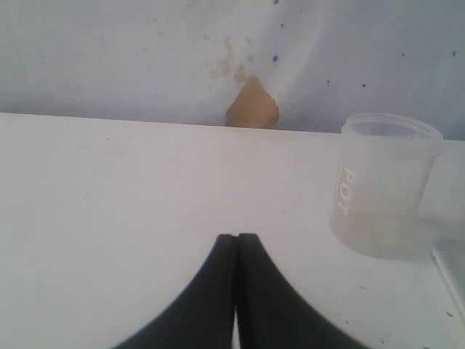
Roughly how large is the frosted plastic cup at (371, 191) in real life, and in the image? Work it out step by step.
Actual size ≈ 15.1 cm
Edges: (350, 247), (400, 116)
Apparent size = sqrt((400 - 350)^2 + (247 - 116)^2) = 140 px
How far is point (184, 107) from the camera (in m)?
0.699
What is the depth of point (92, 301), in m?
0.324
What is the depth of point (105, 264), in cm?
36.1
